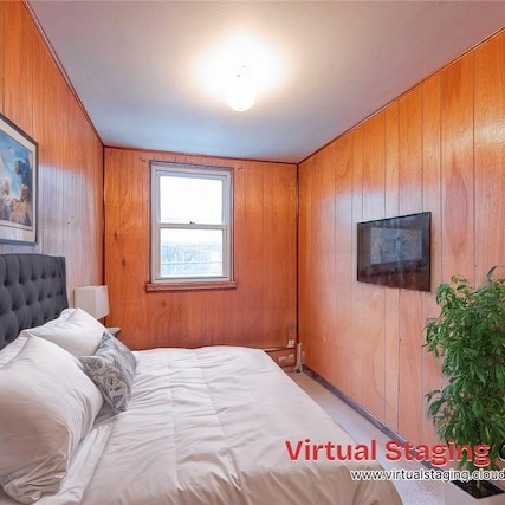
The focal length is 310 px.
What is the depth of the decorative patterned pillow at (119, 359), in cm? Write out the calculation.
Edge pixels: (100, 341), (136, 373)
Real span ≈ 27.9 cm
Apparent span = √((136 − 100)² + (373 − 341)²) = 48 px
Depth = focal length × real span ÷ apparent span = 310 × 27.9 ÷ 48 = 180.2 cm
